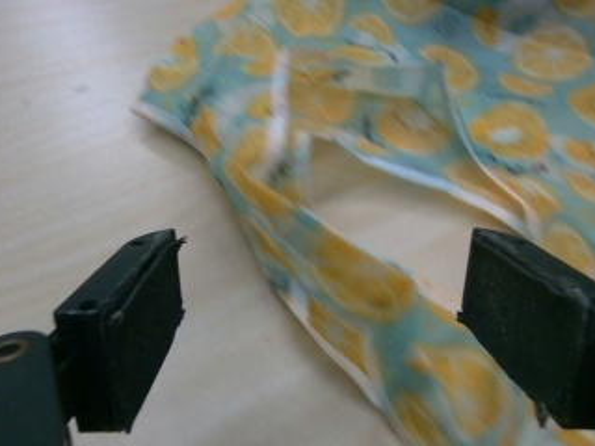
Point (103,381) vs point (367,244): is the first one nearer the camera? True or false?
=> True.
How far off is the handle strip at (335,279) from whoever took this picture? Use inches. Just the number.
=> 7.0
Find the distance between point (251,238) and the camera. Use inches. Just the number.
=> 7.8
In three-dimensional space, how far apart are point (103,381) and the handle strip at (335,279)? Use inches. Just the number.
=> 4.8
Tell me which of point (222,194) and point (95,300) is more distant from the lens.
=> point (222,194)
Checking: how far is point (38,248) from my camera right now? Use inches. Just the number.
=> 7.6
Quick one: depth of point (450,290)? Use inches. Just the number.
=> 7.6
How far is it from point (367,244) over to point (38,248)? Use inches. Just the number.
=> 6.3
